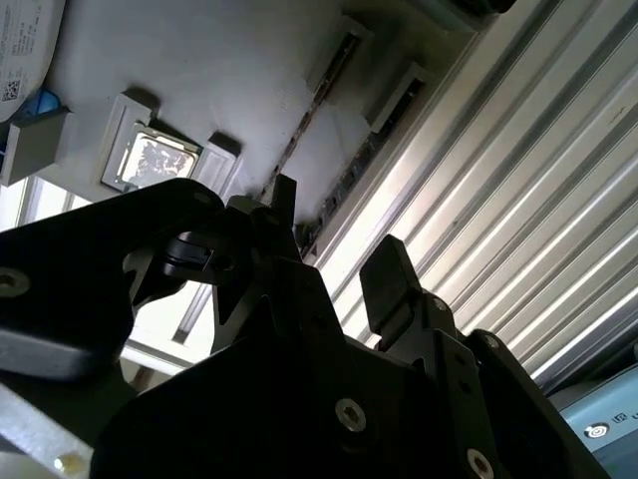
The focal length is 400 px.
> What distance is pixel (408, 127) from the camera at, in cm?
21.2
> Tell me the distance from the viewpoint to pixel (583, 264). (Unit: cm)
25.8
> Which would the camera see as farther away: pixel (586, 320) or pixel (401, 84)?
pixel (586, 320)
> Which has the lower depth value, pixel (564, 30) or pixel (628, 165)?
pixel (564, 30)
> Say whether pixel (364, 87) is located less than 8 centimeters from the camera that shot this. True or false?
false
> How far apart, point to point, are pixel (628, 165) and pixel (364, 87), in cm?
16.1
